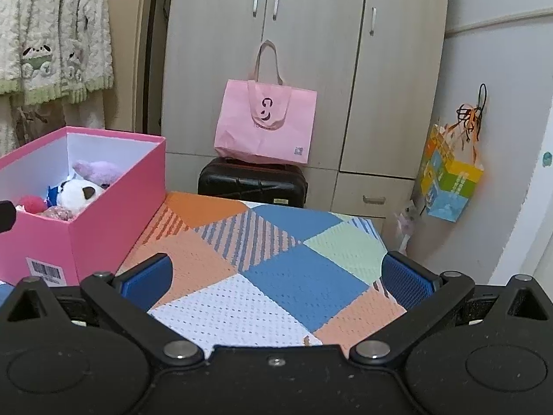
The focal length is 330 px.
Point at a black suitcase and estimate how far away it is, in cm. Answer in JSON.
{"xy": [252, 182], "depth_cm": 105.3}
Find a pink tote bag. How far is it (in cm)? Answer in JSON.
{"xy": [265, 123], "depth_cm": 108.3}
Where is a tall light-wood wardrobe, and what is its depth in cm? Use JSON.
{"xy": [311, 23], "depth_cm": 107.1}
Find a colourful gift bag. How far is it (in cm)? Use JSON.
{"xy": [448, 185], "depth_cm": 84.4}
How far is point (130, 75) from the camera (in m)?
1.231
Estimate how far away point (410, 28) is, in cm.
107.2
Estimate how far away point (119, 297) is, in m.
0.074
